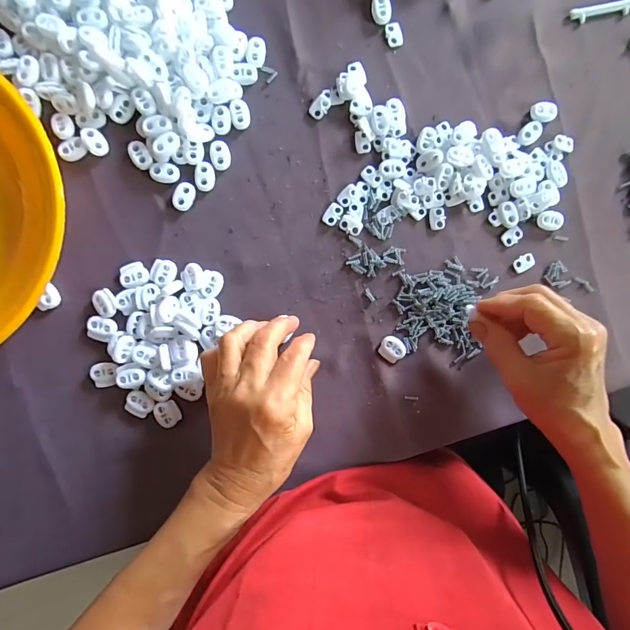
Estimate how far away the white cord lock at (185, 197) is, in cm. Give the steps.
Edges: (183, 181), (183, 212)
Real span ≈ 2.5 cm
Apparent span = 212 - 181 = 31 px
Focal length ≈ 400 px
Distance from the camera = focal length * real span / apparent span = 400 * 2.5 / 31 = 32.3 cm
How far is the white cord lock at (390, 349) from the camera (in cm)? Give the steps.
Edges: (382, 339), (402, 359)
Real span ≈ 2.4 cm
Apparent span = sqrt((402 - 382)^2 + (359 - 339)^2) = 28 px
Distance from the camera = focal length * real span / apparent span = 400 * 2.4 / 28 = 34.3 cm
